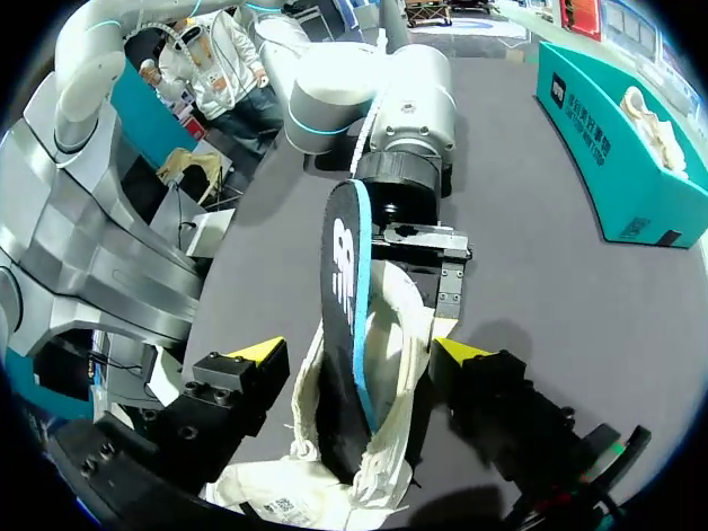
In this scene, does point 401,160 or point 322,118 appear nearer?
point 401,160

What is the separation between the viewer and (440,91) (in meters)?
0.203

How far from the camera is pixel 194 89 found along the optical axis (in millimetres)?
798

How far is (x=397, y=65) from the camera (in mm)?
215

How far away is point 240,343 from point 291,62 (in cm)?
42.8

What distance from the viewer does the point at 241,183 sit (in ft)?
6.470

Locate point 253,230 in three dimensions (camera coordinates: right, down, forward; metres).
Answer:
(-0.174, -0.059, 0.384)

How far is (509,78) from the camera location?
35.2cm

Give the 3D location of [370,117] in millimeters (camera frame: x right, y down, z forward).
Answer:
(18, -167, 233)

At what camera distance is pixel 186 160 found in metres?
1.557

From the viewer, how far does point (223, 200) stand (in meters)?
1.791

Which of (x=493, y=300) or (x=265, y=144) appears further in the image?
(x=265, y=144)

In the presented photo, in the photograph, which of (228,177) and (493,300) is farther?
(228,177)

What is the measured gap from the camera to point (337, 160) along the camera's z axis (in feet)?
1.257

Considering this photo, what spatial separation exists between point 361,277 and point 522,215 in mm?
248

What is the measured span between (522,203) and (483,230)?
0.073 meters

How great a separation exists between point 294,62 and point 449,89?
0.774 feet

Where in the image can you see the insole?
(348, 294)
